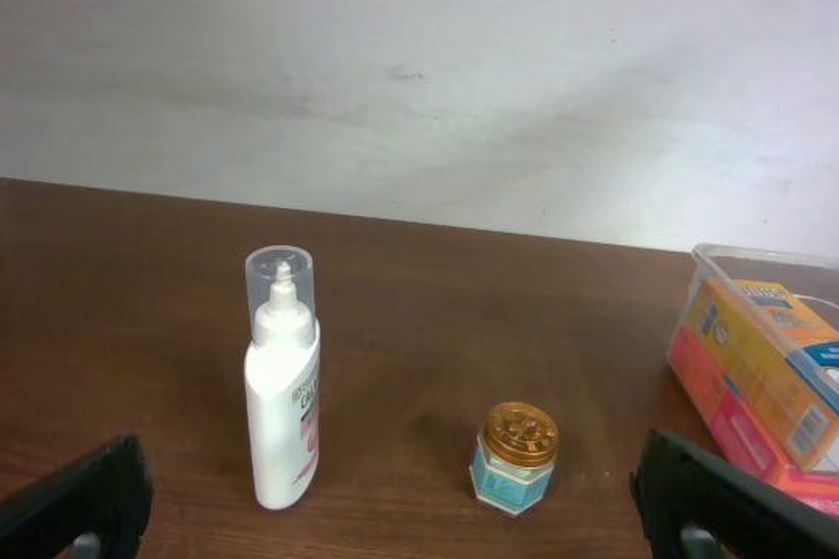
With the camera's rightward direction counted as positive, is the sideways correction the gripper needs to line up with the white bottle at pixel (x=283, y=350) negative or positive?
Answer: negative
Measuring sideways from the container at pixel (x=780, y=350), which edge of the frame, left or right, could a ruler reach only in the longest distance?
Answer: left
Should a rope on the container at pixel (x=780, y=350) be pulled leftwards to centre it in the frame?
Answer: yes
